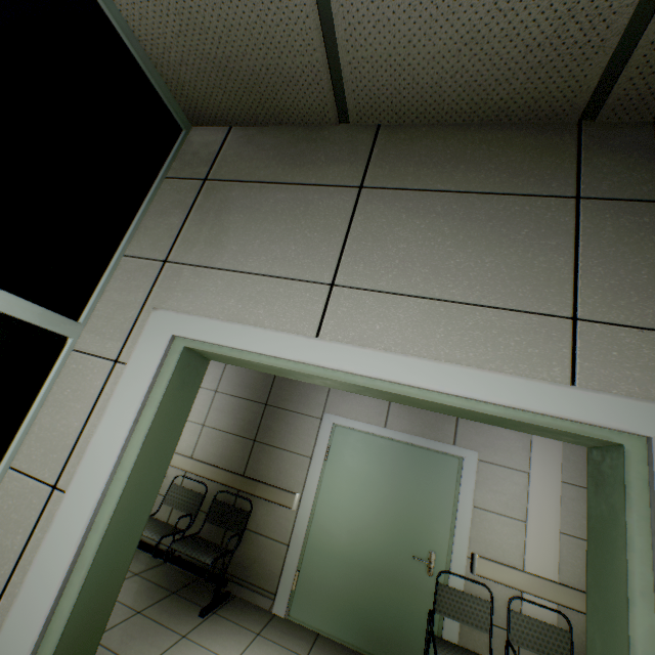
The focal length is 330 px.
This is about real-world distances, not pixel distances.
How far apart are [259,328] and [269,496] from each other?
3.49 meters

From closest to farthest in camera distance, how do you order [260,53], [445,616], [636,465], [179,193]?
[636,465], [260,53], [179,193], [445,616]

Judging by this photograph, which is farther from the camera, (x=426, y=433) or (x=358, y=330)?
(x=426, y=433)

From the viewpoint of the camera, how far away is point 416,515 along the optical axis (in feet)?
11.9

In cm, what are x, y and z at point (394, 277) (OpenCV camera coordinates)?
(25, -19, 123)

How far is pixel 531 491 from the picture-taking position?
3492 mm

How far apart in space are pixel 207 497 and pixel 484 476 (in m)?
3.39

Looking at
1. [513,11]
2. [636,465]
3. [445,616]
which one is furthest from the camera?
[445,616]

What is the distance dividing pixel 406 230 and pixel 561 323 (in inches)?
24.5

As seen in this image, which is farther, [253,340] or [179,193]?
[179,193]

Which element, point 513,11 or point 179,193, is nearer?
point 513,11

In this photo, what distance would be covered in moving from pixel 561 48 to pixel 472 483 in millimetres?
3764

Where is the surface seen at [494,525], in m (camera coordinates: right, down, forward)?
(1.78, 2.10, 3.47)

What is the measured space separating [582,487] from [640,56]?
3859mm

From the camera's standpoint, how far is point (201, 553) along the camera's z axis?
340cm

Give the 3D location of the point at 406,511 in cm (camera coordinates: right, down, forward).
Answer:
(89, 206, 367)

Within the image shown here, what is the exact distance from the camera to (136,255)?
157 centimetres

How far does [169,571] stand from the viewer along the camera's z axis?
12.5ft

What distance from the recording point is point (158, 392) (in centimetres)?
126

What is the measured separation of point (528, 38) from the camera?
111 cm

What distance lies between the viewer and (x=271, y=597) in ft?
12.0

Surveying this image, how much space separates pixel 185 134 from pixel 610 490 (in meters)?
2.37

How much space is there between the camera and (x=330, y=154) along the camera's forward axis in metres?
1.55
